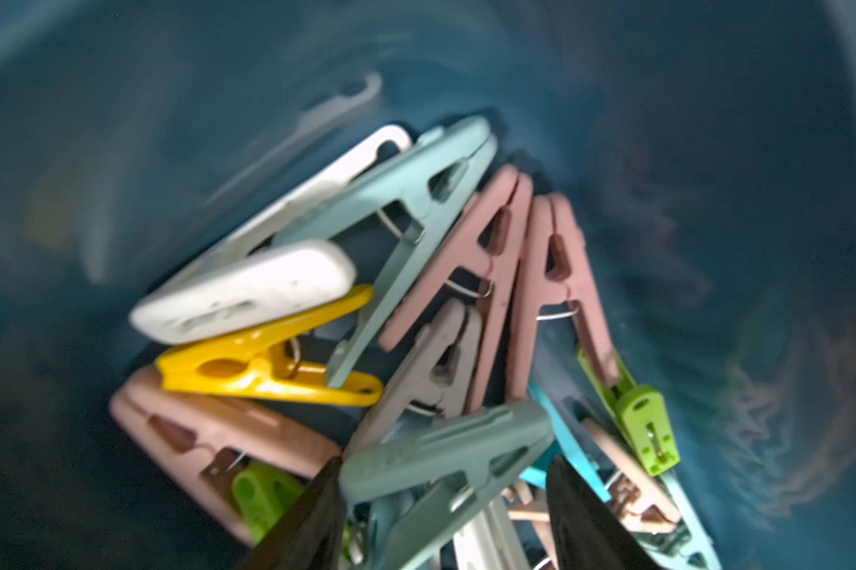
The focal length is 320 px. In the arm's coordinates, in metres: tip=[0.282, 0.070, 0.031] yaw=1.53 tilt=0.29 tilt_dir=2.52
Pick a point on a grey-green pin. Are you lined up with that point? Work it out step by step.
Grey-green pin: pixel (476, 439)
Where the gripper would land: (445, 474)
Error right in the picture ≈ 0.007 m
Error up in the picture ≈ 0.015 m
Picture right, in the arm's axes = (cos(yaw), sin(yaw)) = (cos(1.53), sin(1.53)) = (0.041, 0.999)
Picture up, in the arm's axes = (-sin(yaw), cos(yaw)) = (-0.999, 0.041)
Move = error right * picture right + error up * picture up = 0.007 * (0.041, 0.999) + 0.015 * (-0.999, 0.041) = (-0.015, 0.008) m
Goal = tip + move = (0.282, 0.070) + (-0.015, 0.008) = (0.267, 0.078) m
Length of the move = sqrt((-0.015)^2 + 0.008^2) = 0.017 m
Lined up (within 0.02 m)? 0.017 < 0.02, so yes
